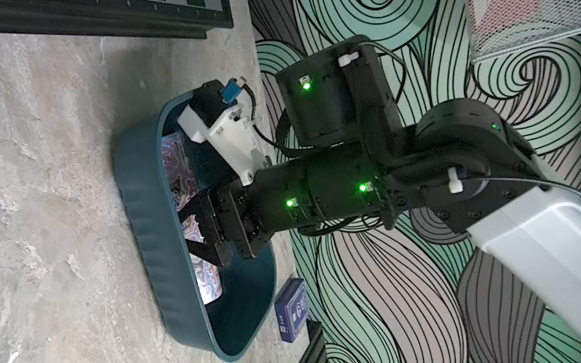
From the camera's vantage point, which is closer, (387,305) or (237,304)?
(237,304)

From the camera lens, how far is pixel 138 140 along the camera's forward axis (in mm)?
335

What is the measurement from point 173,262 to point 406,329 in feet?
1.839

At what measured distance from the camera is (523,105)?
0.679 meters

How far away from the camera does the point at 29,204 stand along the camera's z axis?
264 mm

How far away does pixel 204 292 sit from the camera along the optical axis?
17.65 inches

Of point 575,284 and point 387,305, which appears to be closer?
point 575,284

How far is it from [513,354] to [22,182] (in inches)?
29.90

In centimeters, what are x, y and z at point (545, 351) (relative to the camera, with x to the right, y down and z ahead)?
(36.0, 24.2, 73.8)

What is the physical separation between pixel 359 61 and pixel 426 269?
508 millimetres

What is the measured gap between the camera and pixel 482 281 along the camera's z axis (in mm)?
740

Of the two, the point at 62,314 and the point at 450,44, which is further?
the point at 450,44

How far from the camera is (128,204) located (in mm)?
351

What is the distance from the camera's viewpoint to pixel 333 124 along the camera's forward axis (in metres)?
0.341

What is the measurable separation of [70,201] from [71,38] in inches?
5.20

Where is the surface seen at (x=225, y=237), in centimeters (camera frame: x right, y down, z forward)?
(-6.2, 4.9, 38.2)

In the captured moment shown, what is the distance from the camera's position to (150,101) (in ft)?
1.364

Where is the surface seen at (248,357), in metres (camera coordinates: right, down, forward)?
(-0.059, 0.224, 0.551)

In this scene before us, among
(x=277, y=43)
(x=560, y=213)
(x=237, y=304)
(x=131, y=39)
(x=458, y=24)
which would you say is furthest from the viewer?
(x=277, y=43)

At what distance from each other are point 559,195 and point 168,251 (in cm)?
27.5

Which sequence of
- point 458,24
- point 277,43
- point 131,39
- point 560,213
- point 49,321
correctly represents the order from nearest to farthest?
point 49,321
point 560,213
point 131,39
point 458,24
point 277,43

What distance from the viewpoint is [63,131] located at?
0.991 ft

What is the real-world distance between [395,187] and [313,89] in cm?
9.0
